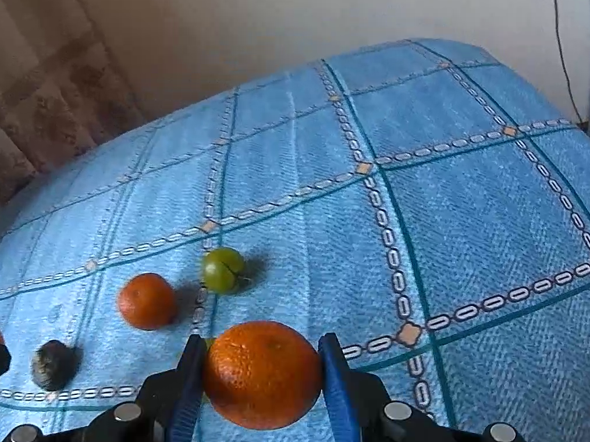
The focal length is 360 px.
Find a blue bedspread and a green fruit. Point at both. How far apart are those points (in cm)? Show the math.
Blue bedspread: at (412, 203), depth ≈ 21.2 cm
Green fruit: at (222, 266), depth ≈ 21.5 cm
Difference across the image ≈ 12.6 cm
Depth difference = 21.5 - 21.2 = 0.3 cm
Straight-line distance = √(difference across the image² + depth difference²) = √(12.6² + 0.3²) = 12.6 cm
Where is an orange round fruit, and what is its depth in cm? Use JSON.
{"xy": [260, 376], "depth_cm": 9.9}
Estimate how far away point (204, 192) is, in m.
0.305
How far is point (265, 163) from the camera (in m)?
0.301
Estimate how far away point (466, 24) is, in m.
0.817
